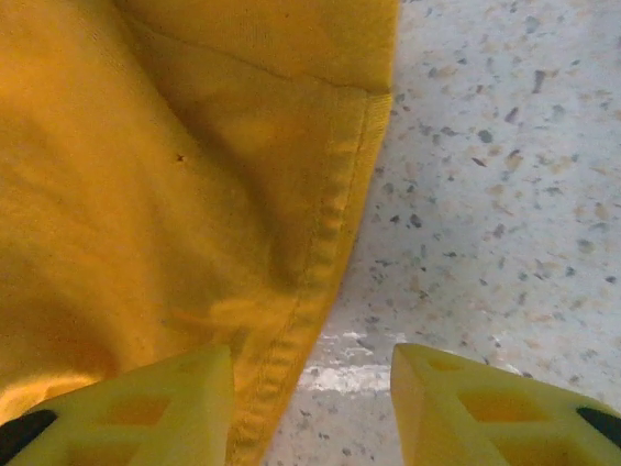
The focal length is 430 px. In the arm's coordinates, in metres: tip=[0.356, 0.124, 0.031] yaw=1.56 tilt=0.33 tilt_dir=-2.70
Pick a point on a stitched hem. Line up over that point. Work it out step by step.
Stitched hem: pixel (325, 236)
Spot straight below the gripper: (320, 332)
Error right in the image: about 0.002 m
Error up in the image: about 0.026 m
Image right, in the arm's axes = (cos(yaw), sin(yaw)) = (cos(1.56), sin(1.56)) = (0.011, 1.000)
Image up, in the arm's axes = (-sin(yaw), cos(yaw)) = (-1.000, 0.011)
Move = error right * image right + error up * image up = 0.002 * (0.011, 1.000) + 0.026 * (-1.000, 0.011) = (-0.026, 0.002) m
New position = tip + move = (0.356, 0.124) + (-0.026, 0.002) = (0.330, 0.126) m
Distance to move = sqrt((-0.026)^2 + 0.002^2) = 0.026 m
Lined up to begin with (within 0.02 m)? 0.026 >= 0.02, so no
